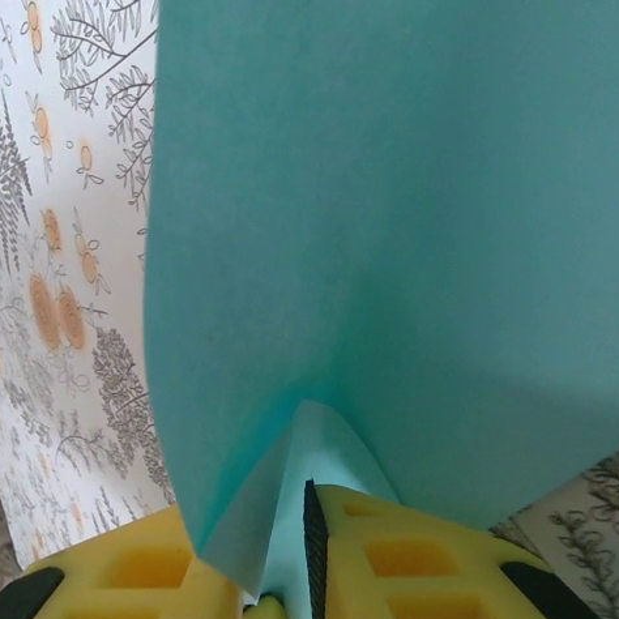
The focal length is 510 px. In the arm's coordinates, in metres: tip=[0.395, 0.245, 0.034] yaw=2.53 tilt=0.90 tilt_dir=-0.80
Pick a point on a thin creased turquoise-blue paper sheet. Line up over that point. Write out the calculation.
Thin creased turquoise-blue paper sheet: pixel (418, 214)
Where the gripper would land: (326, 481)
Gap right in the image ~ 0.014 m
Gap up in the image ~ 0.053 m
Image right, in the arm's axes = (cos(yaw), sin(yaw)) = (cos(2.53), sin(2.53)) = (-0.819, 0.574)
Image up, in the arm's axes = (-sin(yaw), cos(yaw)) = (-0.574, -0.819)
Move = gap right * image right + gap up * image up = 0.014 * (-0.819, 0.574) + 0.053 * (-0.574, -0.819) = (-0.042, -0.035) m
New position = tip + move = (0.395, 0.245) + (-0.042, -0.035) = (0.353, 0.210) m
Length of the move = sqrt((-0.042)**2 + (-0.035)**2) = 0.055 m
Already lined up (within 0.02 m)? 0.055 >= 0.02, so no
